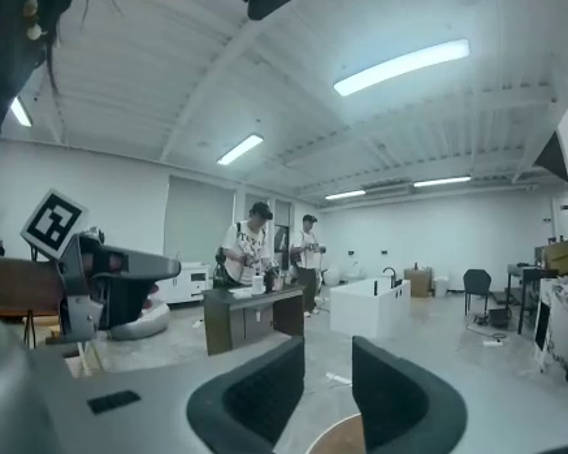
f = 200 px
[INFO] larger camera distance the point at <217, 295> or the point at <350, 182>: the point at <350, 182>
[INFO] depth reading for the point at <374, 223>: 490 cm
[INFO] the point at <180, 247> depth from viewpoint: 378 cm
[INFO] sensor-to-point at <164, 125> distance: 259 cm
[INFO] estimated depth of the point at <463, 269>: 317 cm
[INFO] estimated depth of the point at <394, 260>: 442 cm
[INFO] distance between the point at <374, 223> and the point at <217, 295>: 461 cm
